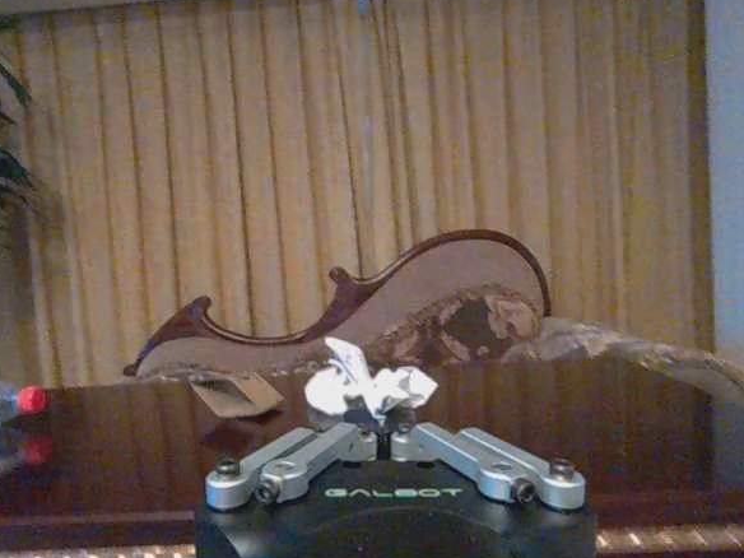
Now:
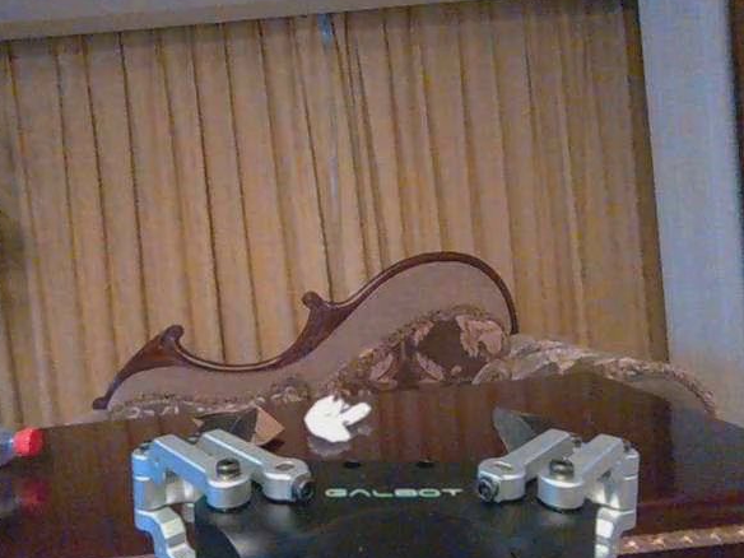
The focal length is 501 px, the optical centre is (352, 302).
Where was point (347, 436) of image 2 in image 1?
[344, 409]
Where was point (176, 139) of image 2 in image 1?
[210, 111]
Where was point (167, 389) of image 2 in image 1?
[193, 358]
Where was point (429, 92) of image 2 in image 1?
[469, 64]
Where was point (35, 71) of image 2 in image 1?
[75, 42]
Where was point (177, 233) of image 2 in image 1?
[210, 206]
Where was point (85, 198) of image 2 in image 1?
[122, 169]
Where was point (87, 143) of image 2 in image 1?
[124, 114]
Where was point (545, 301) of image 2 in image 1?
[583, 285]
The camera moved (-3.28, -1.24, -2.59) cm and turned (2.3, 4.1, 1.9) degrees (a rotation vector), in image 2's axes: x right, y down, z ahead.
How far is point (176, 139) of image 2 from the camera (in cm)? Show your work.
Same point in image 1: (210, 111)
Lens distortion: small
Without the rotation = (210, 111) rotated by (-2.3, -4.1, -1.9) degrees = (167, 135)
Disparity in x = 167 - 176 = -9 px, too small to triangulate
Depth ≈ 244.3 cm
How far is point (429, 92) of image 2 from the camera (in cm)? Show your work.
Same point in image 1: (469, 64)
Lens distortion: small
Without the rotation = (469, 64) rotated by (-2.3, -4.1, -1.9) degrees = (423, 88)
Disparity in x = 423 - 429 = -6 px, too small to triangulate
Depth ≈ 250.0 cm
